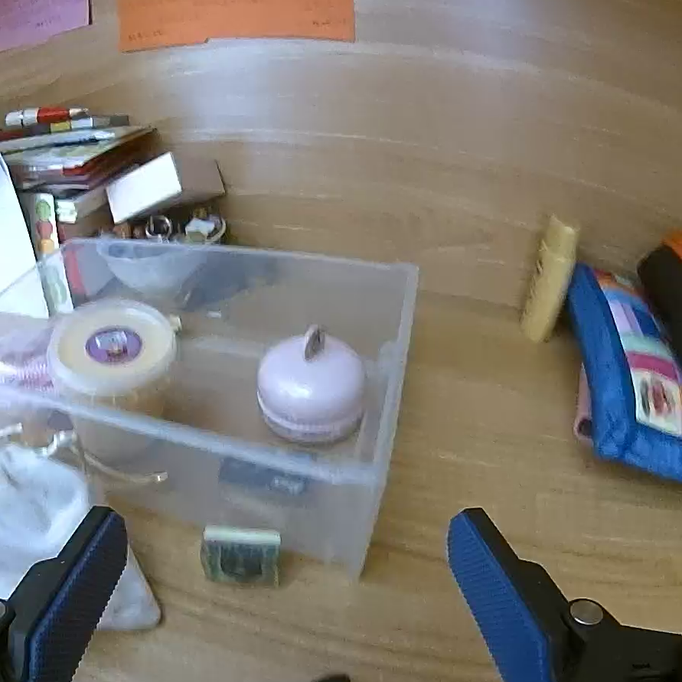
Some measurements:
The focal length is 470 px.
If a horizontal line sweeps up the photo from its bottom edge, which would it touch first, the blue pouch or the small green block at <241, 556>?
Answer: the small green block
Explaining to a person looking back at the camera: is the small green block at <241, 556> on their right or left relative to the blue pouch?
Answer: right
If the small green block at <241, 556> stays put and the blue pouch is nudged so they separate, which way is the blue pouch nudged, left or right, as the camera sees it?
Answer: right
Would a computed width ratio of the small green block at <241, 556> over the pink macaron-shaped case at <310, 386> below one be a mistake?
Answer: no
